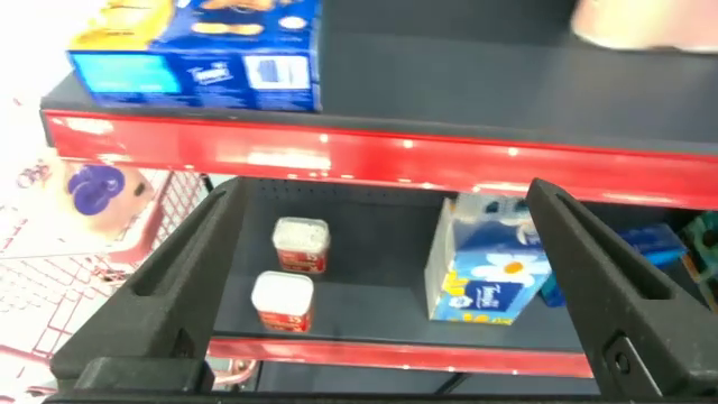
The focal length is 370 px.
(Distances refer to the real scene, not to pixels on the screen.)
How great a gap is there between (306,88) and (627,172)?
0.769 feet

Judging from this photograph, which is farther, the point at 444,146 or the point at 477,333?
the point at 477,333

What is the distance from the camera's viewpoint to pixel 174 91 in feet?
0.800

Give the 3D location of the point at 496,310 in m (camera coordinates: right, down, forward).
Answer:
(0.211, 0.171, 0.570)

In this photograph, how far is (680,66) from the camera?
1.123 ft

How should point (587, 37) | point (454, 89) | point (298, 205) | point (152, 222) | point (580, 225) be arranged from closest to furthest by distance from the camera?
point (580, 225), point (454, 89), point (587, 37), point (152, 222), point (298, 205)

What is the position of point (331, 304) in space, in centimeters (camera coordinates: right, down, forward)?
(-4.9, 17.7, 62.1)

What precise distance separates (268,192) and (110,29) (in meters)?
0.539

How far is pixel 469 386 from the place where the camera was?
90.5 cm

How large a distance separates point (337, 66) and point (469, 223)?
276 millimetres

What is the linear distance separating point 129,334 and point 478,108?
10.57 inches

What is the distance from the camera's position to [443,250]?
0.514 meters

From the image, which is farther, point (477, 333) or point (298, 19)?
point (477, 333)

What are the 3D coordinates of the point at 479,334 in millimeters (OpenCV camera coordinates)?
(192, 218, 592)

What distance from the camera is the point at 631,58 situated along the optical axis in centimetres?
35.0

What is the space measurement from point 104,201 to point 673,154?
694mm

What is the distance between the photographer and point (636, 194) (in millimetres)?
270

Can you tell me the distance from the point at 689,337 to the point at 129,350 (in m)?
0.103

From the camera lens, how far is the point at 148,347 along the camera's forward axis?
66 millimetres

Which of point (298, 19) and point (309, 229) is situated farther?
point (309, 229)

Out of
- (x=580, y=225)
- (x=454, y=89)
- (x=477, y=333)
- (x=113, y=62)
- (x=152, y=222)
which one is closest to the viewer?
(x=580, y=225)

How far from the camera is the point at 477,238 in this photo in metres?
0.470

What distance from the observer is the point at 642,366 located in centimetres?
7.4
